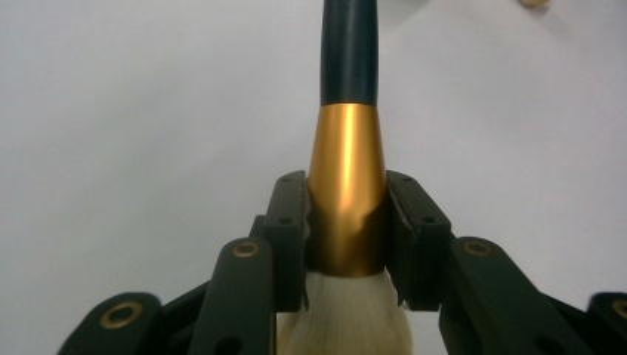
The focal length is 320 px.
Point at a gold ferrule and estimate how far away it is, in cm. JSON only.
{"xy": [346, 184], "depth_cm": 7.3}
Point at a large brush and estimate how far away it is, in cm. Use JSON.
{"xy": [354, 321], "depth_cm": 7.5}
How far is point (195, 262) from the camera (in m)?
0.155
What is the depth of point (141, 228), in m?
0.157
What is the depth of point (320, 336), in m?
0.074
